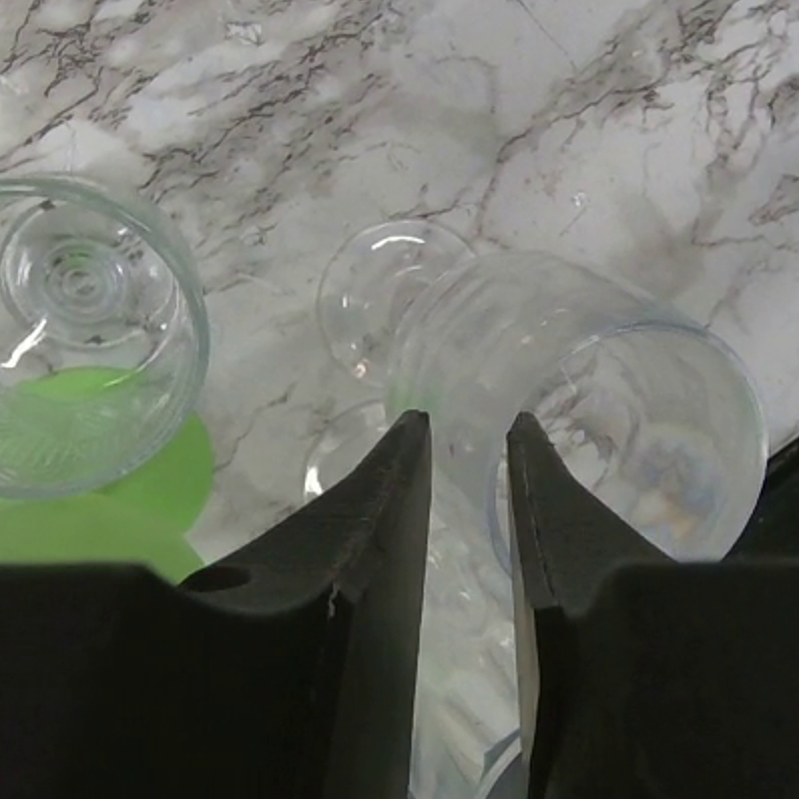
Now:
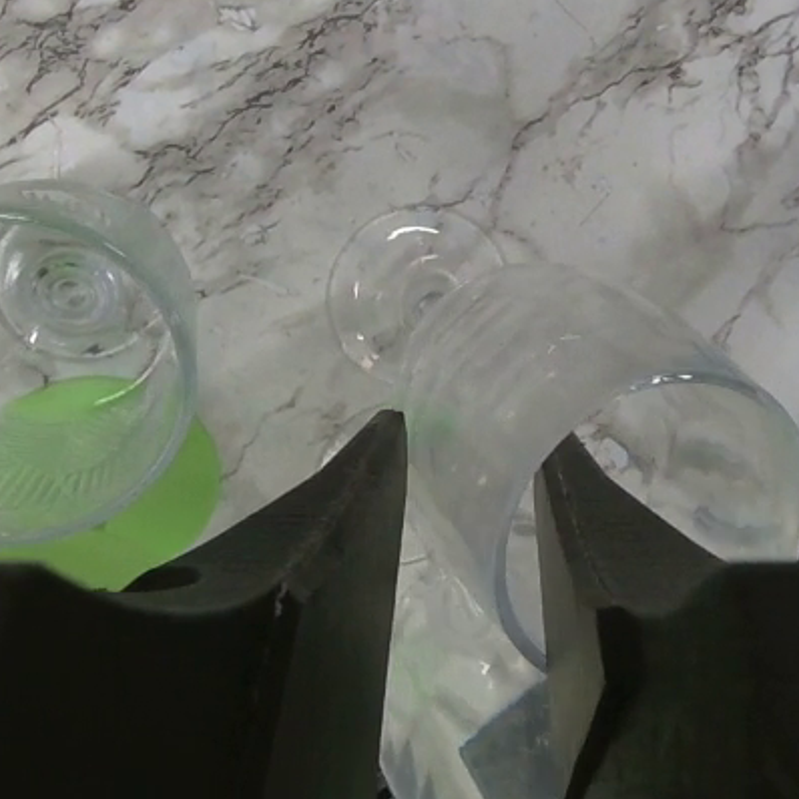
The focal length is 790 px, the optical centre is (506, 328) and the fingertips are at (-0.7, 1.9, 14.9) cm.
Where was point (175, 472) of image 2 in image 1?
[171, 461]
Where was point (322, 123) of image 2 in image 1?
[319, 133]
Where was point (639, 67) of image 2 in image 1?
[616, 89]
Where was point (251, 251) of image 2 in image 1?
[250, 252]
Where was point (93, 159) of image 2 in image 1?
[104, 160]
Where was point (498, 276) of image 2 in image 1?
[478, 261]
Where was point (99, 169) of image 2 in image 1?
[109, 170]
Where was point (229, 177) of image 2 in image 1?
[231, 181]
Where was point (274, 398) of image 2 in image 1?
[267, 393]
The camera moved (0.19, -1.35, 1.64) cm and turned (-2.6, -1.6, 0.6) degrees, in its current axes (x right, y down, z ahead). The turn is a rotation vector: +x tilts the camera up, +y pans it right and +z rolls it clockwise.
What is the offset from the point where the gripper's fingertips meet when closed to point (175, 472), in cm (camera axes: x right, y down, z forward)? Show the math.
Same point in image 1: (171, 461)
Lens distortion: small
Without the rotation = (171, 461) rotated by (2.6, 1.6, -0.6) degrees = (200, 426)
Disparity in y = 426 - 472 = -46 px
Pixels from centre = 426 - 328 = 98 px
Depth = (focal length * move down - pixels from centre * move ahead) / disparity = (790 * (-1.35) - 98 * 1.64) / (-46) = (-1066.5 - 160.72) / (-46) = -1227.22 / (-46) = 26.7 cm
Right of the camera = (x - centre x) * depth / focal length = (175 - 506) * 26.7 / 790 = -11.2 cm
Down from the camera = (y - centre y) * depth / focal length = (472 - 328) * 26.7 / 790 = 4.9 cm
From the fingertips = (right, down, depth) - fingertips = (-11.2, 4.9, 26.7) - (-0.7, 1.9, 14.9) = (-10.5, 3.0, 11.8) cm
Is that point where the fingertips would close? no
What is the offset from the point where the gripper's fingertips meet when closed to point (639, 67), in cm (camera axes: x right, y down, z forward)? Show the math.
Same point in image 1: (616, 89)
Lens distortion: small
Without the rotation = (616, 89) rotated by (2.6, 1.6, -0.6) degrees = (638, 47)
Disparity in y = 47 - 67 = -20 px
Pixels from centre = 47 - 328 = -281 px
Depth = (focal length * move down - pixels from centre * move ahead) / disparity = (790 * (-1.35) - (-281) * 1.64) / (-20) = (-1066.5 - (-460.84)) / (-20) = -605.66 / (-20) = 30.3 cm
Right of the camera = (x - centre x) * depth / focal length = (639 - 506) * 30.3 / 790 = 5.1 cm
Down from the camera = (y - centre y) * depth / focal length = (67 - 328) * 30.3 / 790 = -10.0 cm
From the fingertips = (right, down, depth) - fingertips = (5.1, -10.0, 30.3) - (-0.7, 1.9, 14.9) = (5.8, -11.9, 15.4) cm
Is that point where the fingertips would close? no
